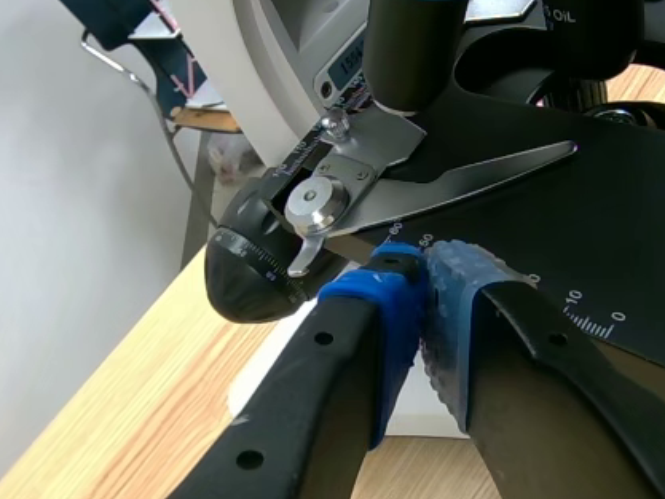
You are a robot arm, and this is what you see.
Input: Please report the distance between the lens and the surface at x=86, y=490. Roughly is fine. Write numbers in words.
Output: Sixteen inches
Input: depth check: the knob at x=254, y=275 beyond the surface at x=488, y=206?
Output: Yes
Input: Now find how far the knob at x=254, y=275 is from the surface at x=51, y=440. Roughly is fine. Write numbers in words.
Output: Eleven inches
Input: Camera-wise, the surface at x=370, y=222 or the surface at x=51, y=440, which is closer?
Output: The surface at x=370, y=222
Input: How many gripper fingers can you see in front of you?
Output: Two
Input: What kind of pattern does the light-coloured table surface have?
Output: Wood grain
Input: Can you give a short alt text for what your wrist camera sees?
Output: A gripper with blue-covered fingertips reaches toward the black stage of a microscope on a wooden table.
